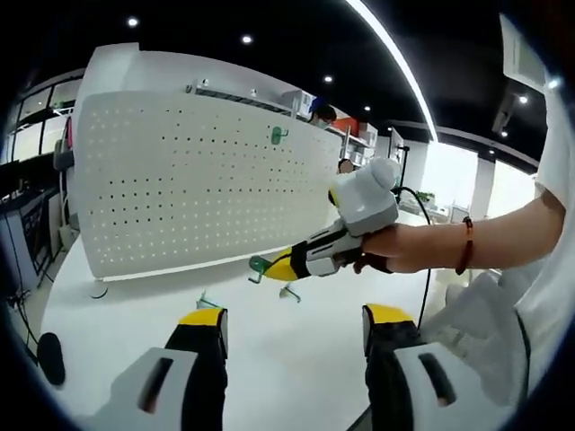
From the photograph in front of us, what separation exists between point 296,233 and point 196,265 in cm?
31.1

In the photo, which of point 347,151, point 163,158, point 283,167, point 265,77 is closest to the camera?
point 163,158

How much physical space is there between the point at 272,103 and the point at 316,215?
7.785ft

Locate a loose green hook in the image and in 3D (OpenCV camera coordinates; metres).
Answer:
(208, 301), at (-0.155, 0.151, 0.307)

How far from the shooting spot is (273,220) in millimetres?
510

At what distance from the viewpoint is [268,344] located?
0.24 metres

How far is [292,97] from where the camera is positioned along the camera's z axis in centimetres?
266.2

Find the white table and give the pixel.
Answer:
(135, 305)

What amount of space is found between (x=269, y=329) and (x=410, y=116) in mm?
5358

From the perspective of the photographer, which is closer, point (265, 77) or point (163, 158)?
point (163, 158)

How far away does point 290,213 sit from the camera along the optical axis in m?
0.54

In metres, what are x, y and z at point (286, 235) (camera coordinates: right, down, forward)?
(-0.018, 0.047, 0.562)

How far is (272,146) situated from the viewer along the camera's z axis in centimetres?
43.0

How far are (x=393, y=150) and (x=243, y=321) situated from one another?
2.21 metres

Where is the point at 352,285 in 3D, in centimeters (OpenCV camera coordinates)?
(14.7, 16.1, 42.7)

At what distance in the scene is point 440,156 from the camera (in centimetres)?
410.9

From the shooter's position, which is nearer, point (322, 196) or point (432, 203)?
point (322, 196)

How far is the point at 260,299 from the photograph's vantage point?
34.3 cm

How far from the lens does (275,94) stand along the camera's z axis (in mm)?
2845

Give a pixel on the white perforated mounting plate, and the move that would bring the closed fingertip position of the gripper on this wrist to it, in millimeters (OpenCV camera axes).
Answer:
(207, 180), offset (-170, -132, 230)
